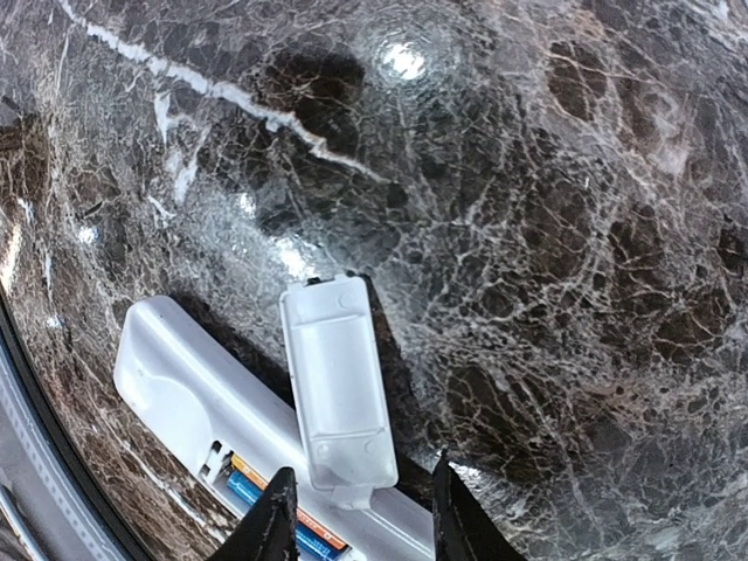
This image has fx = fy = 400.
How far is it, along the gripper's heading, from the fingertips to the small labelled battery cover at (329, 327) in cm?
2.5
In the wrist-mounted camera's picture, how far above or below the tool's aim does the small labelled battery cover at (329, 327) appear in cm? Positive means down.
-3.2
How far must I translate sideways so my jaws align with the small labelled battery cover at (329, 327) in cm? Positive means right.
-0.9
